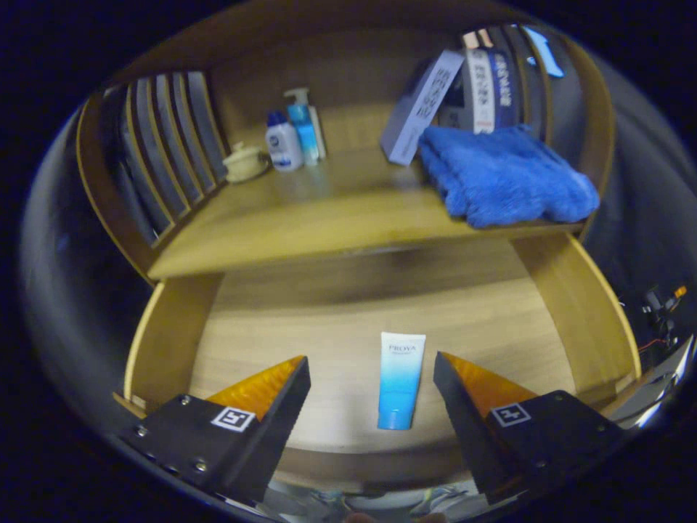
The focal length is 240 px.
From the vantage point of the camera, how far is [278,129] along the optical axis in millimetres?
324

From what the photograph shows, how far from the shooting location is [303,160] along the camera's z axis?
1.270 ft

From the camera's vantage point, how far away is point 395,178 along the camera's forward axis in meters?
0.29

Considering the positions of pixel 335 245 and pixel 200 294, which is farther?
pixel 200 294

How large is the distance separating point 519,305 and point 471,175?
0.644 feet

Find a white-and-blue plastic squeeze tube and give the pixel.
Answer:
[400, 380]

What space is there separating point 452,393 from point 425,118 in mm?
349

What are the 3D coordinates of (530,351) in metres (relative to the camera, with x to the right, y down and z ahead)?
(0.199, 0.113, 0.188)

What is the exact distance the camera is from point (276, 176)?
38.3 cm

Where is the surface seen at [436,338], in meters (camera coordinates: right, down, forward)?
(0.093, 0.094, 0.230)

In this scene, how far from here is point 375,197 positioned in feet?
0.83

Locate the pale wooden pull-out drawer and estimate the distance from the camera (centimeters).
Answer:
(541, 319), 21.2 centimeters

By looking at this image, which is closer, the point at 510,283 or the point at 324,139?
the point at 510,283

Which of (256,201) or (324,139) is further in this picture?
(324,139)

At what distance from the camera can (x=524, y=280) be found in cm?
26.2

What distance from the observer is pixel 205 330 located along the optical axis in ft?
0.93

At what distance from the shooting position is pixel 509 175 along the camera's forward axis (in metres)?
0.15

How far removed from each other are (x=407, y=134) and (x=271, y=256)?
0.851 feet

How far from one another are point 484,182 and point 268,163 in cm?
43.3

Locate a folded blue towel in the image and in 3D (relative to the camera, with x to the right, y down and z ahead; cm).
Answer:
[505, 175], at (12.7, -8.5, 15.3)
